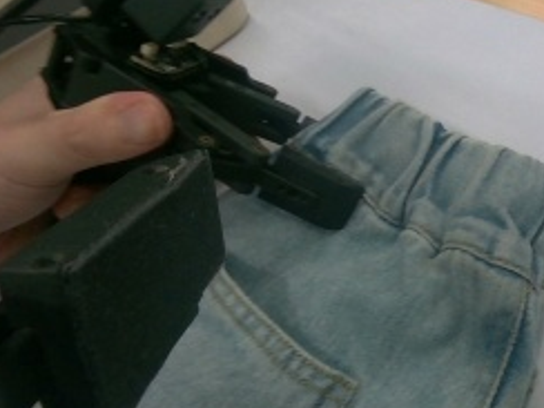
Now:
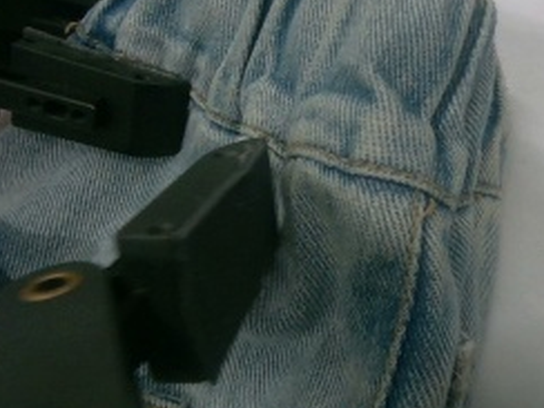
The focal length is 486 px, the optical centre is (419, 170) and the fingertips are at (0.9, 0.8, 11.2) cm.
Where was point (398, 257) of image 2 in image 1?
[513, 310]
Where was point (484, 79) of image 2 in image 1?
out of view
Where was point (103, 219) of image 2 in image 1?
[291, 264]
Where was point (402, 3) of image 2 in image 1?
[522, 178]
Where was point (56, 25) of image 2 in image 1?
[273, 132]
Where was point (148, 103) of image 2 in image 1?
[340, 197]
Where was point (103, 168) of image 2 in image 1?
[297, 231]
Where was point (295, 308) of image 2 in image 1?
[442, 330]
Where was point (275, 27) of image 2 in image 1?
[434, 170]
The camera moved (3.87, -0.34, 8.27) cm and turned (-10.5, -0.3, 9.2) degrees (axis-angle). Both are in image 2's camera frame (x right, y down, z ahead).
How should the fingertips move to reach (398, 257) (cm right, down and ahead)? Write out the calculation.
Match in image 1: (513, 310)
Lens distortion: small
Without the rotation = (513, 310) rotated by (10.5, 0.3, -9.2) degrees = (526, 202)
Shift in x = 526 - 398 = 128 px
Pixels from centre = 526 - 419 = 107 px
Depth = (focal length · move right - pixels from centre · move ahead) / shift = (486 · 3.87 - 107 · 8.27) / 128 = (1880.82 - 884.89) / 128 = 995.93 / 128 = 7.8 cm
Right of the camera = (x - centre x) · depth / focal length = (398 - 419) · 7.8 / 486 = -0.3 cm
Down from the camera = (y - centre y) · depth / focal length = (257 - 170) · 7.8 / 486 = 1.4 cm
Offset = (right, down, depth) - fingertips = (-0.3, 1.4, 7.8) - (0.9, 0.8, 11.2) = (-1.2, 0.6, -3.4) cm
Would the fingertips close on that exact spot? maybe
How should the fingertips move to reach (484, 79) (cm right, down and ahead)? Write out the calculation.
Match in image 1: out of view, so can't triangulate
Depth by eye ≈ 9.1 cm
Right of the camera = (x - centre x) · depth / focal length = (484 - 419) · 9.1 / 486 = 1.2 cm
Down from the camera = (y - centre y) · depth / focal length = (79 - 170) · 9.1 / 486 = -1.7 cm
Offset = (right, down, depth) - fingertips = (1.2, -1.7, 9.1) - (0.9, 0.8, 11.2) = (0.3, -2.5, -2.1) cm
Would the fingertips close on that exact spot? no
